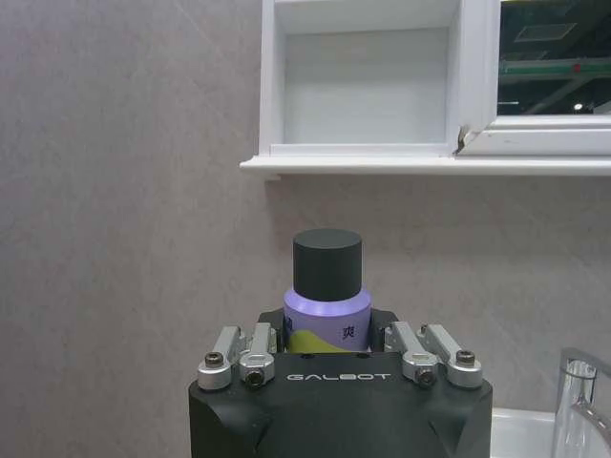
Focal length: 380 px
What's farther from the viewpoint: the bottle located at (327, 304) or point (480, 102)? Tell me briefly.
point (480, 102)
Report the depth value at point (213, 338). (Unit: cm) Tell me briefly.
Looks like 65.4 centimeters.
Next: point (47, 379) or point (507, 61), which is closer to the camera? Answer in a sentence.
Point (507, 61) is in front.
